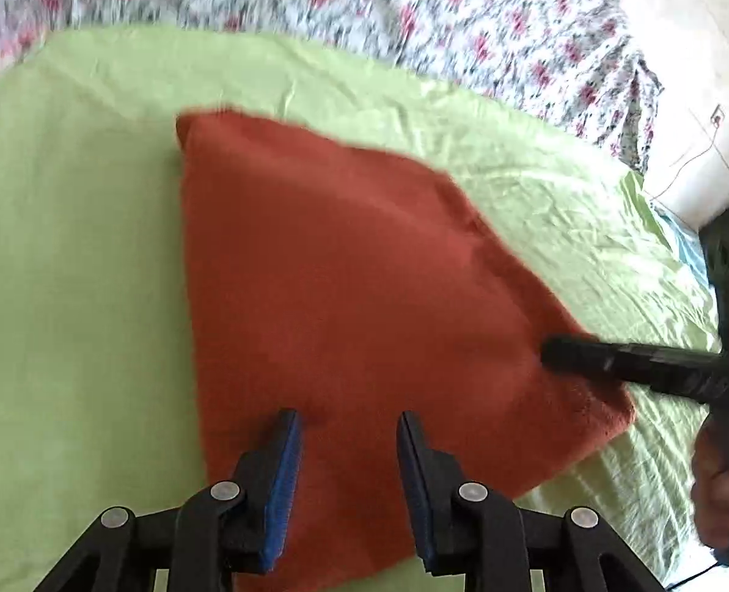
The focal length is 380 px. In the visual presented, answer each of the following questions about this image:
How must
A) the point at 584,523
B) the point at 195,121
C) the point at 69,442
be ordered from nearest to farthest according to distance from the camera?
the point at 584,523
the point at 69,442
the point at 195,121

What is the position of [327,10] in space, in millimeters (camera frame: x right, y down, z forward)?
(-48, -419, 437)

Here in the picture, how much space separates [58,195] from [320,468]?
0.262 m

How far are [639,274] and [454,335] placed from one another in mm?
400

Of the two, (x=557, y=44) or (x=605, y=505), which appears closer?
(x=605, y=505)

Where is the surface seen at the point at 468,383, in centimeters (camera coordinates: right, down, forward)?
(5.3, 4.4, 18.5)

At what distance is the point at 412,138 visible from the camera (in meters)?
0.444

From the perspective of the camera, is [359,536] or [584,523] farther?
[359,536]

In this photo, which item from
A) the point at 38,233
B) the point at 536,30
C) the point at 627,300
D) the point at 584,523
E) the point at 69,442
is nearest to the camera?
the point at 584,523

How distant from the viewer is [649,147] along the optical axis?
2.225 feet

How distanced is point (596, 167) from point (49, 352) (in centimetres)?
86.0

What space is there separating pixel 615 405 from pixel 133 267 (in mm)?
315

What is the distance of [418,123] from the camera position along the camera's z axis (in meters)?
0.463

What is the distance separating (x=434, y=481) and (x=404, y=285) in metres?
0.134

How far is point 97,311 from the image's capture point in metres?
0.166

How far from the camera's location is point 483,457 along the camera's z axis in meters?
0.166

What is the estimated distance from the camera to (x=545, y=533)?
6.5cm

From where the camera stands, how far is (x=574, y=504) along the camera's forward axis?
0.601ft

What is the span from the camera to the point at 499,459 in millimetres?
168

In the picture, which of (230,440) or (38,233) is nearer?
(230,440)

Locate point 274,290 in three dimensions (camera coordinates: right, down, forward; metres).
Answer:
(-0.042, -0.003, 0.174)

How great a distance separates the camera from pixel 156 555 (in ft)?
0.193

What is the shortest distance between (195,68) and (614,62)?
80.4 cm
